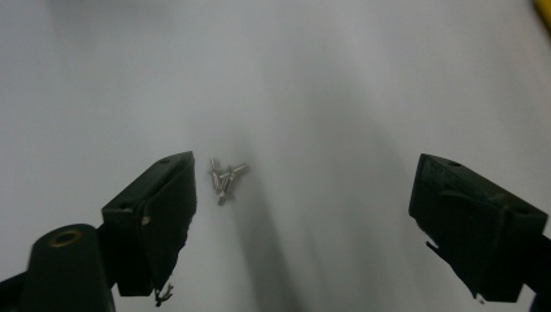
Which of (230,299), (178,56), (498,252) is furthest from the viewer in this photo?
(178,56)

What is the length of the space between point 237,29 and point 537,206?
0.221 m

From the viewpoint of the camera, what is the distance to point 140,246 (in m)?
0.065

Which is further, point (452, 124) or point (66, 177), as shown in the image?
point (452, 124)

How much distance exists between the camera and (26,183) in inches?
6.05

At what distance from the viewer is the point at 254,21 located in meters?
0.187

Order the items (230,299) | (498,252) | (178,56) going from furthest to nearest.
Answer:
1. (178,56)
2. (230,299)
3. (498,252)

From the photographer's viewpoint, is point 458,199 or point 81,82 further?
point 81,82

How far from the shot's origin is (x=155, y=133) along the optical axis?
0.166 meters

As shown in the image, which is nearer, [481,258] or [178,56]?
[481,258]

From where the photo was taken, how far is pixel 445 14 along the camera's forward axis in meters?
0.201

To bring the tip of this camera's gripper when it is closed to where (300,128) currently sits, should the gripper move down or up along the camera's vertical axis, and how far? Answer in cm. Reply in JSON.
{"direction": "up", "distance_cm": 2.4}

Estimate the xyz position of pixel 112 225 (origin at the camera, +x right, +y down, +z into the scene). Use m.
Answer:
(-0.036, 0.016, 0.063)

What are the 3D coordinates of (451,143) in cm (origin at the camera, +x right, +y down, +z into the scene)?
(11.3, -0.8, 18.0)

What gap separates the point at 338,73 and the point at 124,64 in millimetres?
135

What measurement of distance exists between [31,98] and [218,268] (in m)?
0.147

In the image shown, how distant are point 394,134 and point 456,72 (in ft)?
0.219

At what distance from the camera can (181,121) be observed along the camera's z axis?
0.169 metres

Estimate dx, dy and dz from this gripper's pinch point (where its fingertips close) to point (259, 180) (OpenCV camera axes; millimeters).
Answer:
(-18, 8, 53)

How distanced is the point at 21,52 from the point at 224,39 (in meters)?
0.121

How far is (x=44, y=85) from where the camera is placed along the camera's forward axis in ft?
0.545

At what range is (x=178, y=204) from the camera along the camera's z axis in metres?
0.082

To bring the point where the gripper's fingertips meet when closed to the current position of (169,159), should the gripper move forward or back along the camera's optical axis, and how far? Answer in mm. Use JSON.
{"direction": "back", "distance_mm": 24}

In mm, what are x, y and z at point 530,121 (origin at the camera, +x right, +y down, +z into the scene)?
(172, -23, 188)

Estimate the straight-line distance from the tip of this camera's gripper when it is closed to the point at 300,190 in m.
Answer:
0.056

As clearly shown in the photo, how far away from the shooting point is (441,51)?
0.194 meters
